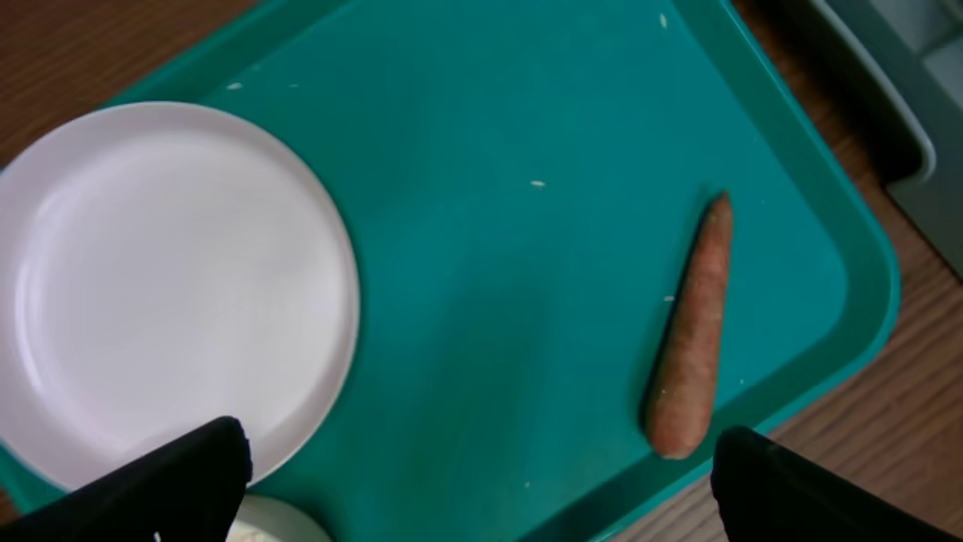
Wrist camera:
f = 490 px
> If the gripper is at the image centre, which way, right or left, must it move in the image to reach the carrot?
Right
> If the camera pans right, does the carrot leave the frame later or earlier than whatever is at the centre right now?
Later
